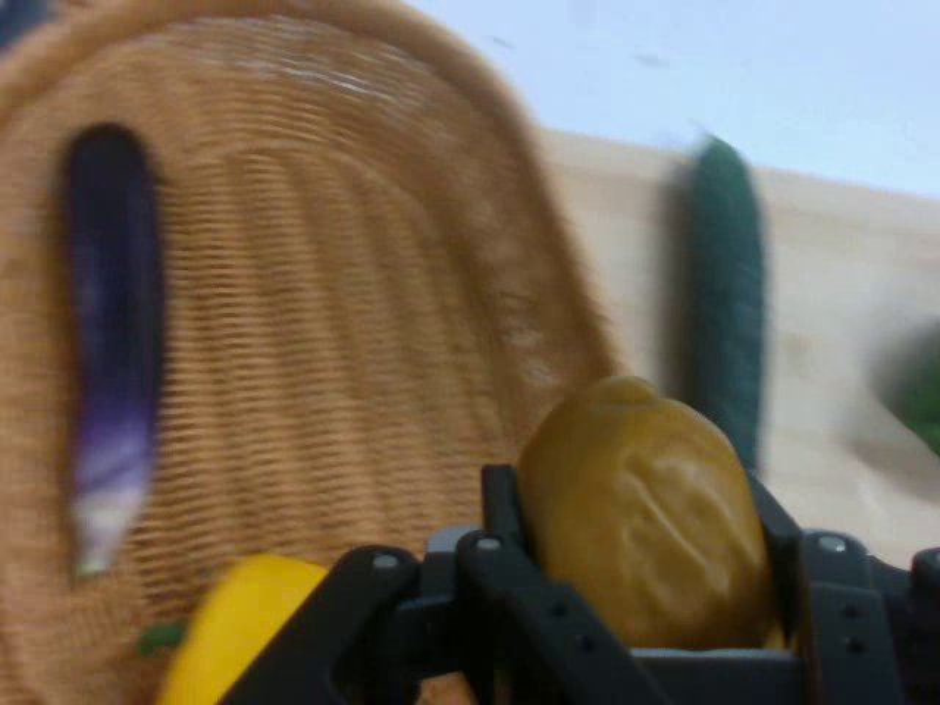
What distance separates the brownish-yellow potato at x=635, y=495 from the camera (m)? 0.145
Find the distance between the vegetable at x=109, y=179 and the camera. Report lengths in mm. 386
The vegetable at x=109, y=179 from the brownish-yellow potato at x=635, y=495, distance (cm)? 31.7
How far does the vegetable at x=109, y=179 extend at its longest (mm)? 181
